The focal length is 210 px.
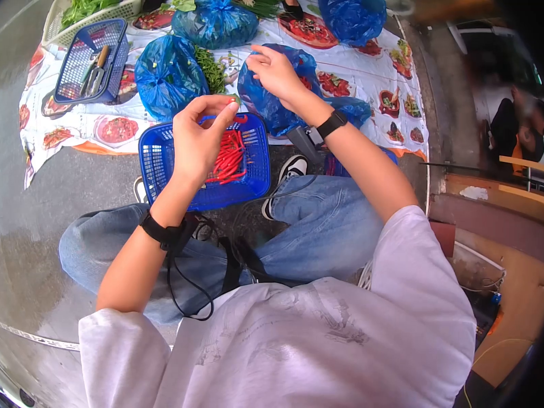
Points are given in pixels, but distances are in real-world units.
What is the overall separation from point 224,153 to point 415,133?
1254 millimetres

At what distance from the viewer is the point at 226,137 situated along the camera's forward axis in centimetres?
64.1

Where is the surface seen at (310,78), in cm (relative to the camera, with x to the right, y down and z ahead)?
(13.9, -41.4, 59.7)

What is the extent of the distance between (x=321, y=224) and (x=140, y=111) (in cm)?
70.0

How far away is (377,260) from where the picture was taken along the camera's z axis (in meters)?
0.28

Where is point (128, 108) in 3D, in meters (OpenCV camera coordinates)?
(-0.509, -0.352, 0.569)

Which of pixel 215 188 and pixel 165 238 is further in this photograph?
pixel 215 188

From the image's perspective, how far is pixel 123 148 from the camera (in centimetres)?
58.6

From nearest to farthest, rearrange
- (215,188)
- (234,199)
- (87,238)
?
(87,238) < (234,199) < (215,188)

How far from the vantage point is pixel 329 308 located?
0.26 metres

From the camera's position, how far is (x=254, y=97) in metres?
0.57

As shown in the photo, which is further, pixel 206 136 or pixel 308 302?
pixel 308 302

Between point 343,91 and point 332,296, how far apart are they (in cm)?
91.4

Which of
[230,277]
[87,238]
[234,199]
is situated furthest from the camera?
[234,199]

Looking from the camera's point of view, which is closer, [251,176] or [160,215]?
[160,215]

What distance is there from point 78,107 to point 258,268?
87.6 cm

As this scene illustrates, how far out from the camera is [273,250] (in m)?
0.48

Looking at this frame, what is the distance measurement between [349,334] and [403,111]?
131.8cm

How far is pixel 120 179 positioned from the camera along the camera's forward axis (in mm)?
607

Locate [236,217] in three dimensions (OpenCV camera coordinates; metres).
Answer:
(-0.133, 0.050, 0.779)

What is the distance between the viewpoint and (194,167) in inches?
10.07

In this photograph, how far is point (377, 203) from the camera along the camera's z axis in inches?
12.35

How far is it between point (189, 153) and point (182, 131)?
33 millimetres
